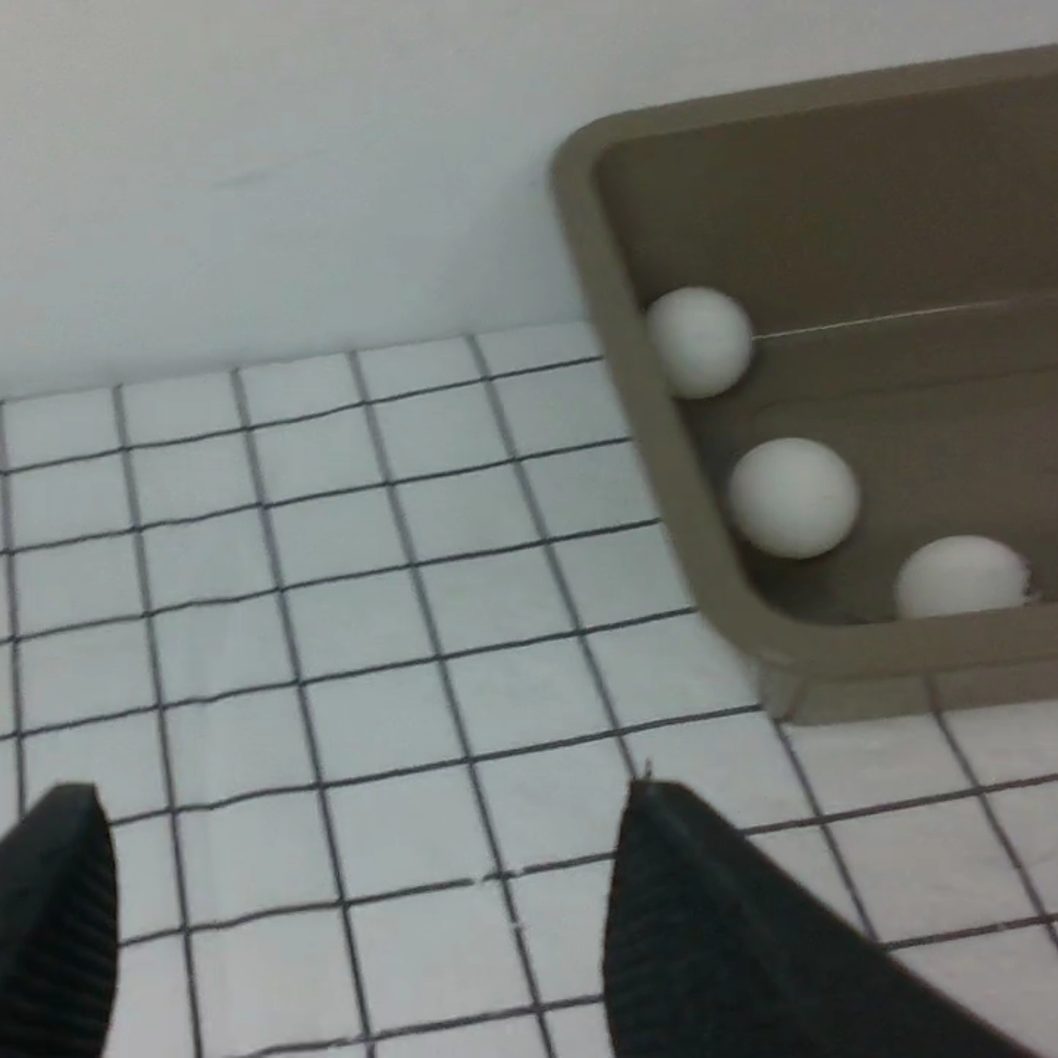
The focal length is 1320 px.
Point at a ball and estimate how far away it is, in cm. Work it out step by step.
Location: (794, 497)
Edges: (793, 438), (793, 557)
Size in the image = 557 − 438 = 119 px
Actual size ≈ 3.9 cm
Depth = focal length × actual size / size in the image = 1320 × 3.9 / 119 = 43.3 cm
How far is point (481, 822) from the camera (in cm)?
39.1
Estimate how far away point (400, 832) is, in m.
0.391
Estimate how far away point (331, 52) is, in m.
0.434
